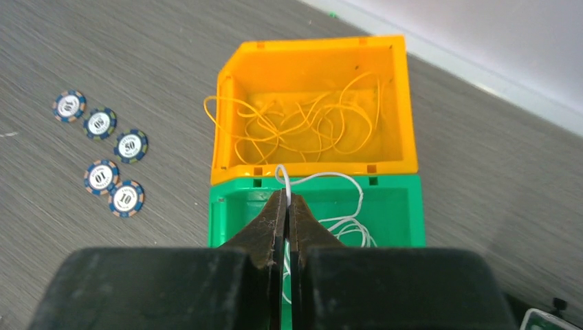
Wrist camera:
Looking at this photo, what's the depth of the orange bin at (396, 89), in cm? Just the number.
24.0
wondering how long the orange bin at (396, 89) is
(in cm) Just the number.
17.9
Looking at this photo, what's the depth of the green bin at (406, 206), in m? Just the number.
0.223
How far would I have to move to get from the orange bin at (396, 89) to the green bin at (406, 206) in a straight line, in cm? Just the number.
9.4
